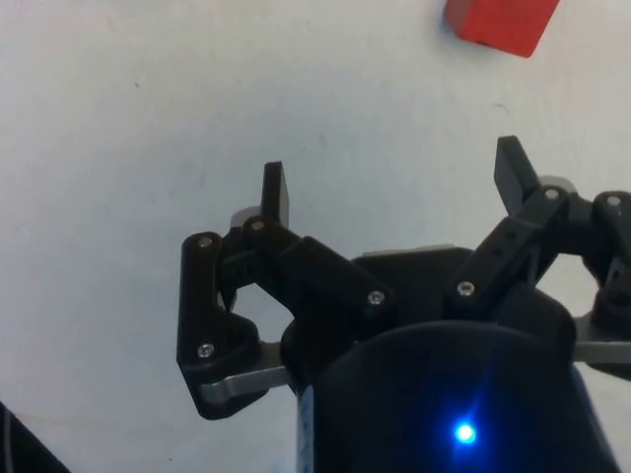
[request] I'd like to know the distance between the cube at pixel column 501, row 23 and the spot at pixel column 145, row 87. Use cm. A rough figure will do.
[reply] 24 cm
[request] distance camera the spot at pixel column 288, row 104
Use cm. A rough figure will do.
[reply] 43 cm
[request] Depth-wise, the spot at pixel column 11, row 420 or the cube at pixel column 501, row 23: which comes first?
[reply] the cube at pixel column 501, row 23
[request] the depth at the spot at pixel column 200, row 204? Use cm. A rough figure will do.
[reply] 48 cm
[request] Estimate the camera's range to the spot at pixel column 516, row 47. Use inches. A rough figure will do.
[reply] 14 in
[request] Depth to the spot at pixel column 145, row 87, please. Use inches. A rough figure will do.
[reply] 17 in
